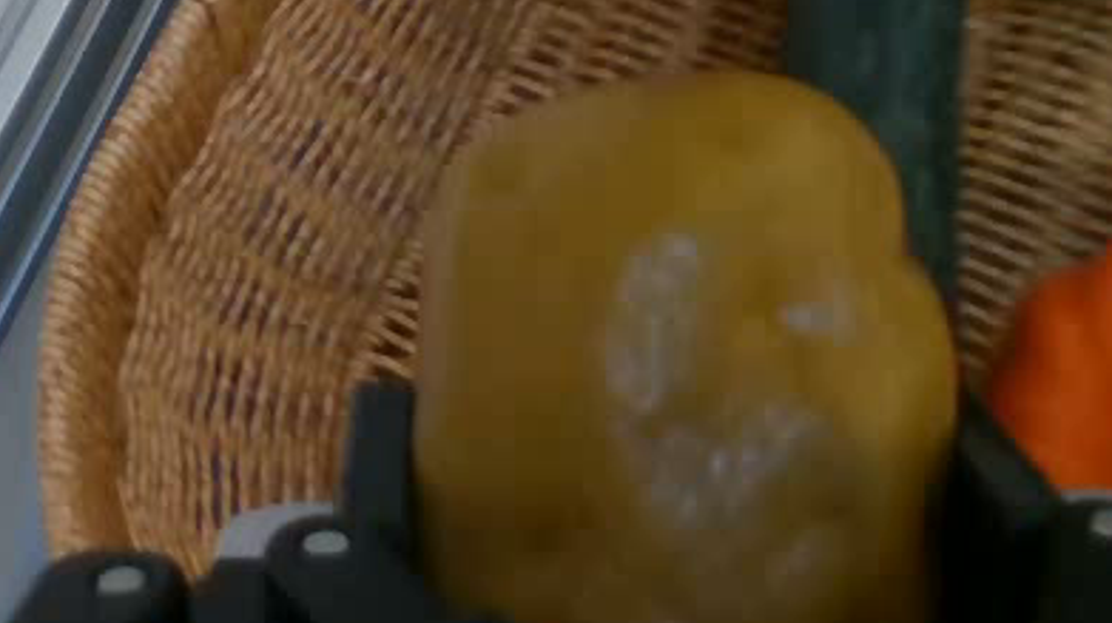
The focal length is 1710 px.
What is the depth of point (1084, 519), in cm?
13.3
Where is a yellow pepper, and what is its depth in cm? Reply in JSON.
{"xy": [683, 413], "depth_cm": 15.0}
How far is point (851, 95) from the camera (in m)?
0.318
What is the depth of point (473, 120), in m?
0.413
